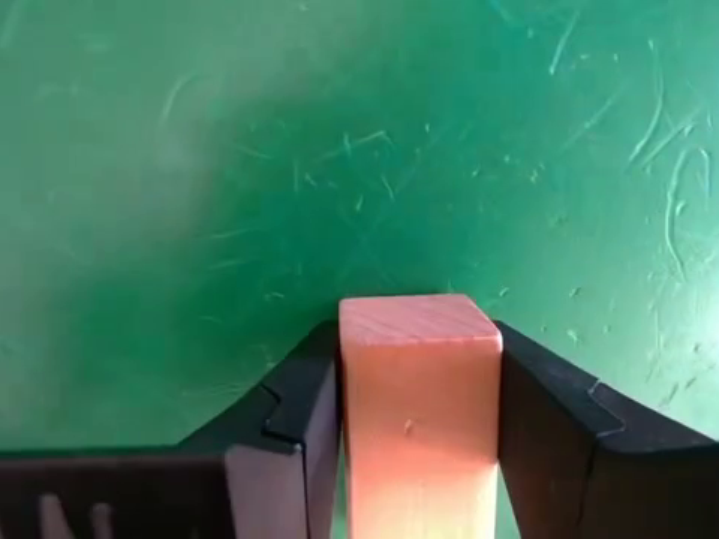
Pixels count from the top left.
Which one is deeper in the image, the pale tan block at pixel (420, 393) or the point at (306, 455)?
The pale tan block at pixel (420, 393)
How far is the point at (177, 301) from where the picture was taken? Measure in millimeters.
108 millimeters
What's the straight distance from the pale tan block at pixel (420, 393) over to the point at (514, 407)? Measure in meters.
0.017 meters
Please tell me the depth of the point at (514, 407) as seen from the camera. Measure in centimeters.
8.7 centimeters
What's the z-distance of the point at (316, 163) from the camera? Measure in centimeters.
10.7 centimeters
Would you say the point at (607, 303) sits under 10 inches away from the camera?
Yes
